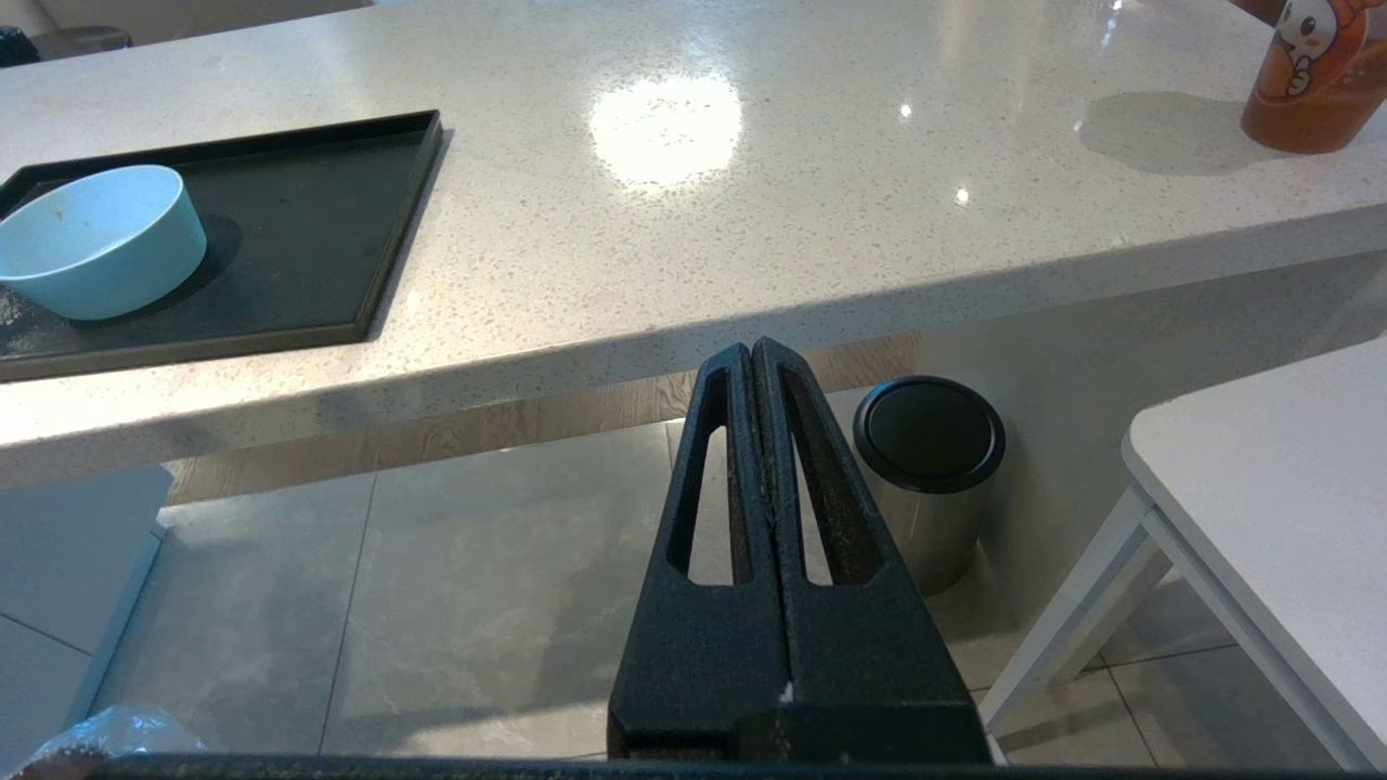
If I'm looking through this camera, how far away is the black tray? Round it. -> Estimated at 49 cm.
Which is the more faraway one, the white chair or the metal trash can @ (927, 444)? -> The metal trash can lies farther out.
